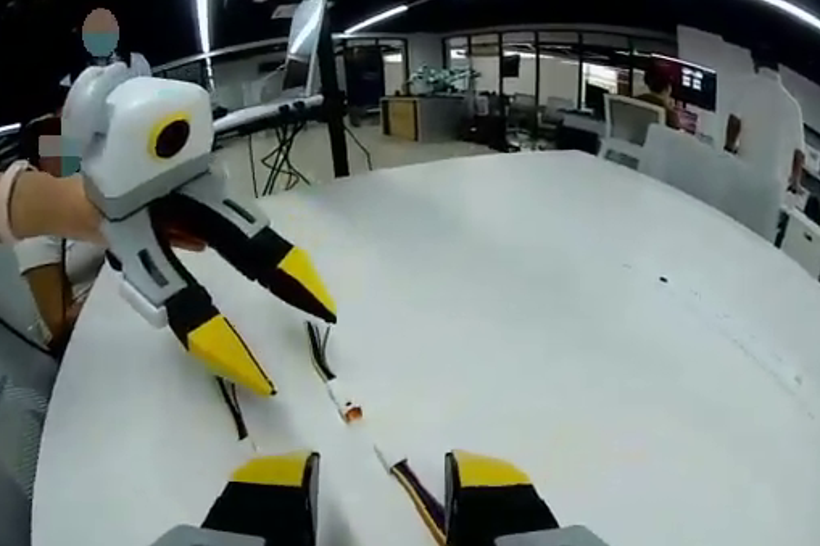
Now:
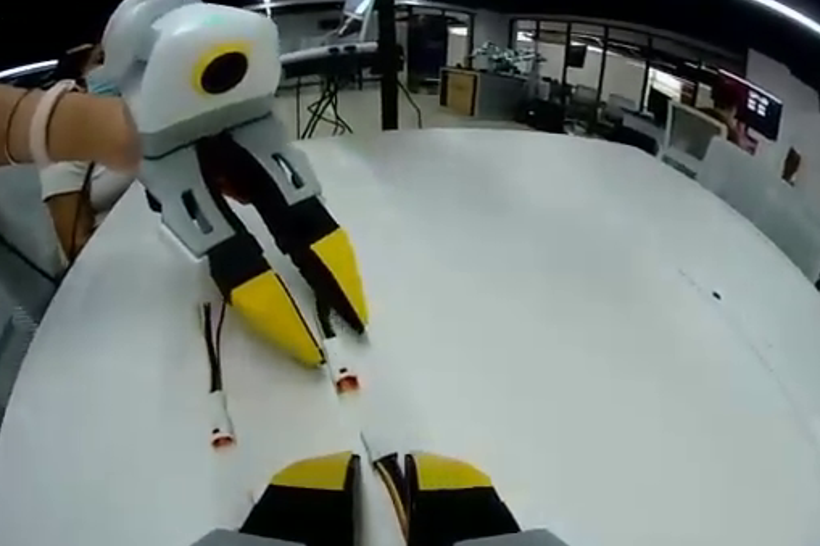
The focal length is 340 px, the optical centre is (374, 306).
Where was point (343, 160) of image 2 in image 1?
[304, 209]
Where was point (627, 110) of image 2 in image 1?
[566, 110]
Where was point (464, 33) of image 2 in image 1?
[399, 59]
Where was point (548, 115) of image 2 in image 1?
[490, 128]
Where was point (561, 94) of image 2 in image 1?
[500, 105]
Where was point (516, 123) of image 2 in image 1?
[460, 142]
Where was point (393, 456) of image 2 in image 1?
[405, 461]
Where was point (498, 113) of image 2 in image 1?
[442, 134]
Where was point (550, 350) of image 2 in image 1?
[514, 358]
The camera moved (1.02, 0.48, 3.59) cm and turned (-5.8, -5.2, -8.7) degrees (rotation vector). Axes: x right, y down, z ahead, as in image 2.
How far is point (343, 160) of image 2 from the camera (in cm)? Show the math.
In image 1: (304, 209)
Lens distortion: too large to triangulate
Depth by eye ≈ 39.5 cm
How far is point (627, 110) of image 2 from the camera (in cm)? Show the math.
In image 1: (566, 110)
Lens distortion: too large to triangulate
Depth by eye ≈ 296.2 cm
